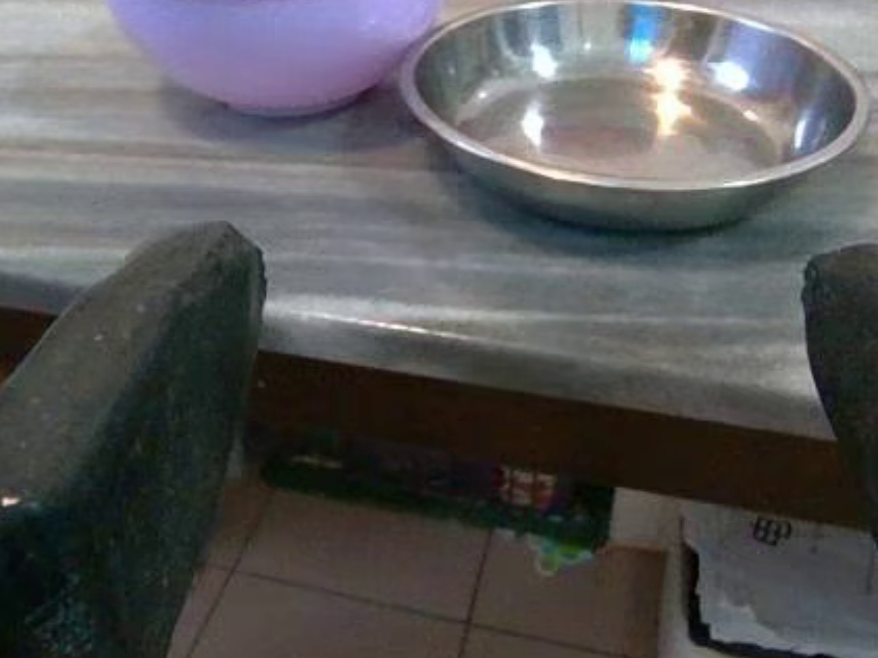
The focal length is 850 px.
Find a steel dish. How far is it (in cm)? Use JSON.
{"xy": [635, 109], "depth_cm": 32.2}
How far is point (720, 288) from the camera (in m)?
0.24
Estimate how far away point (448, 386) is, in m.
0.23
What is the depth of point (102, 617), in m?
0.06
